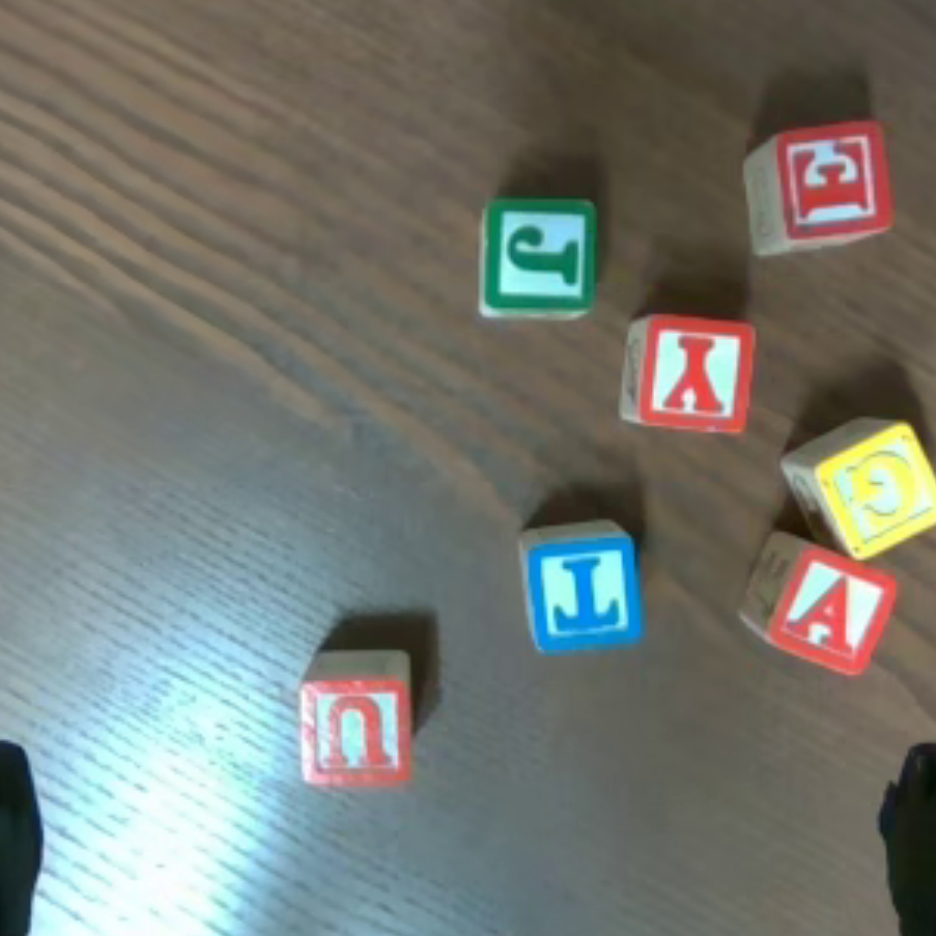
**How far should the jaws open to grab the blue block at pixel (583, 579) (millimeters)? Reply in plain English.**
The real-world width of the blue block at pixel (583, 579) is close to 30 millimeters.

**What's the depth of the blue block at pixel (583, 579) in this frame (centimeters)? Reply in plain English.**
Along the camera's viewing axis, the blue block at pixel (583, 579) is 28.1 centimeters out.

